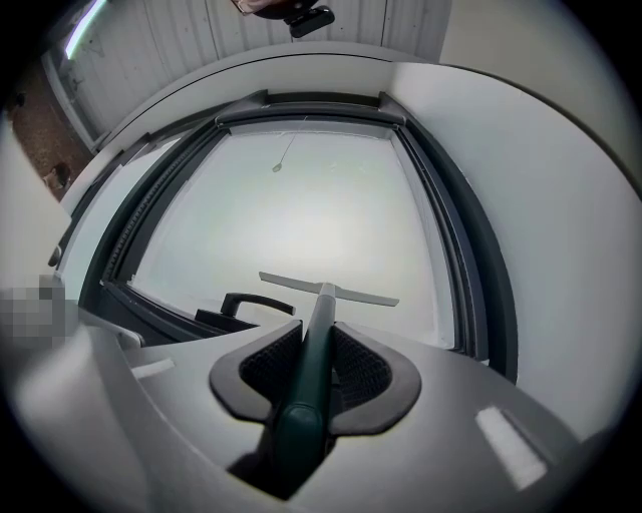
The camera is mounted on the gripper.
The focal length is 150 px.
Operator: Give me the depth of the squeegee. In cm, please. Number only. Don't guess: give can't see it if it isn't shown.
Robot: 15
